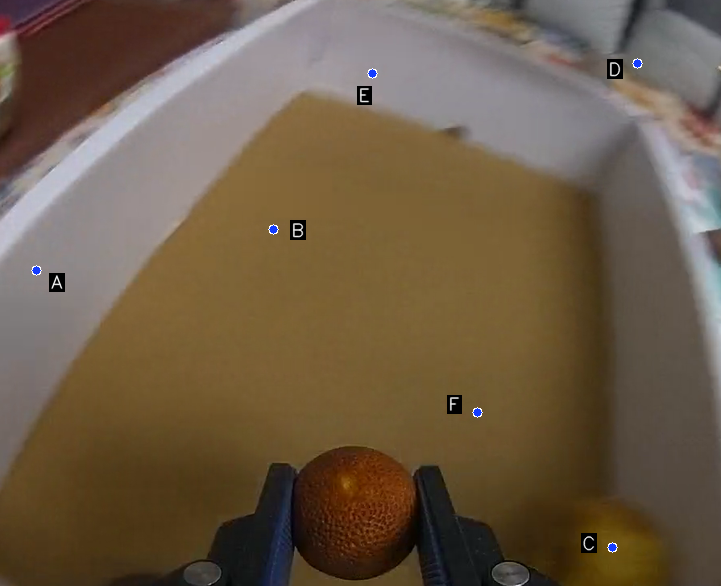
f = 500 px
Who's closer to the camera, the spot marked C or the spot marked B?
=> the spot marked C
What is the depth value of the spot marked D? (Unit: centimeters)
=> 108.8 centimetres
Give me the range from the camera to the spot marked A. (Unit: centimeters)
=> 17.4 centimetres
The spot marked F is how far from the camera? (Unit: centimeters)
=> 25.6 centimetres
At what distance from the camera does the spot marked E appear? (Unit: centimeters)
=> 41.9 centimetres
